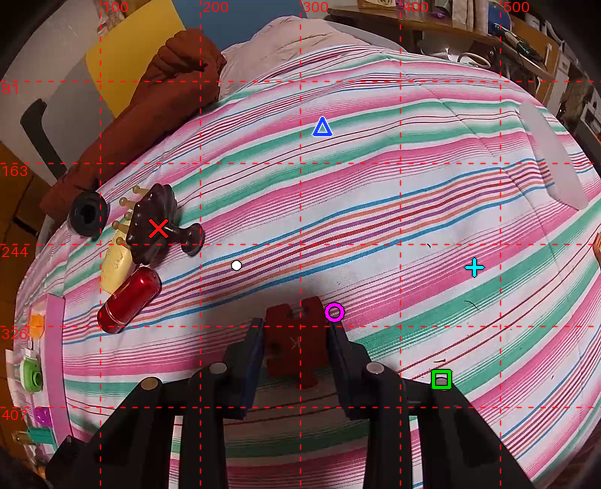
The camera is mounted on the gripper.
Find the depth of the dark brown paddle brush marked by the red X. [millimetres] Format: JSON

{"value_mm": 143}

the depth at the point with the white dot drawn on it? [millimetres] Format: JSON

{"value_mm": 150}

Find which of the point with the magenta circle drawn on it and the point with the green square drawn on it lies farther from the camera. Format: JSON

{"value": "point with the magenta circle drawn on it"}

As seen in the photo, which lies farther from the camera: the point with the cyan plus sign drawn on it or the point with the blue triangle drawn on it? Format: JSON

{"value": "point with the blue triangle drawn on it"}

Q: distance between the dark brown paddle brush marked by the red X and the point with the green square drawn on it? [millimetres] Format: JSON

{"value_mm": 185}

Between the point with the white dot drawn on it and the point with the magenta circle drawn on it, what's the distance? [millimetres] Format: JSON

{"value_mm": 71}

